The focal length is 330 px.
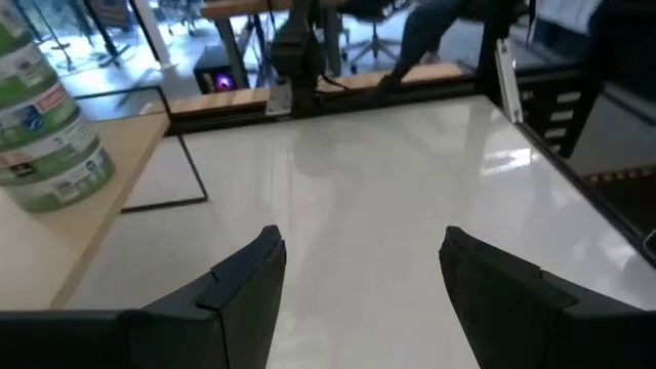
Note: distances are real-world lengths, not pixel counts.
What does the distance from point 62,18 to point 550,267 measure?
16.802 ft

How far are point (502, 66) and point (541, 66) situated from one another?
0.16m

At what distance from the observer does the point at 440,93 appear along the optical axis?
0.68 metres

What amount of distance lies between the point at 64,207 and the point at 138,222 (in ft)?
0.69

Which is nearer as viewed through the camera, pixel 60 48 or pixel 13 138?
pixel 13 138

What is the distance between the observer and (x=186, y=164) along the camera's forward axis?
0.61 metres

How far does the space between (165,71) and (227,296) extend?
12.868 ft

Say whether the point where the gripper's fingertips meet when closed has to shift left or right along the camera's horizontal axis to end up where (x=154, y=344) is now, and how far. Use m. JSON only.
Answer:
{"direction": "left", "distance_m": 0.032}

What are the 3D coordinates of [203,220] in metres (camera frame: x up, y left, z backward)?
(-0.049, 0.189, -0.489)

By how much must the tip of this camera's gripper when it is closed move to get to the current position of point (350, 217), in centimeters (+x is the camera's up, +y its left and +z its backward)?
(-2.2, -1.6, -35.0)

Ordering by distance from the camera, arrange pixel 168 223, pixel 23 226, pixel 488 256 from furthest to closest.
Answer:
pixel 168 223 → pixel 23 226 → pixel 488 256

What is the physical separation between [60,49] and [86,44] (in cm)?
30.8

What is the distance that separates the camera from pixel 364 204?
477 mm

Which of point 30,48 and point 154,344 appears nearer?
point 154,344

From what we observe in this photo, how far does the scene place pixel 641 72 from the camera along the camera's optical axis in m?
0.63

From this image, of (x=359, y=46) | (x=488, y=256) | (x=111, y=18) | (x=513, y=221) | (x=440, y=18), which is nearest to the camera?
(x=488, y=256)

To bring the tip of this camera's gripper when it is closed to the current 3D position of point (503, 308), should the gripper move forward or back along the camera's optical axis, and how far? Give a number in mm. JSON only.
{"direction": "back", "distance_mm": 37}

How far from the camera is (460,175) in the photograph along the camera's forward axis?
19.79 inches

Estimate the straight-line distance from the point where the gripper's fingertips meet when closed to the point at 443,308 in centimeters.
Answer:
28.1

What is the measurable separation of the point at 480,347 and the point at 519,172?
18.91 inches

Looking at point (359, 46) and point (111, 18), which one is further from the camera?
point (111, 18)

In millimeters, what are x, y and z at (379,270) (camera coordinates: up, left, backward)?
(-97, -57, -390)

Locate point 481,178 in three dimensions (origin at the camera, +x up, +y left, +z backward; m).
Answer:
(0.013, -0.223, -0.491)

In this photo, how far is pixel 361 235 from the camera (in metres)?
0.43

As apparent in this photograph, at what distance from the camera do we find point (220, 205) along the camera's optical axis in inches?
20.13

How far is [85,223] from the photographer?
11.09 inches

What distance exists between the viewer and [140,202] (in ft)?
1.76
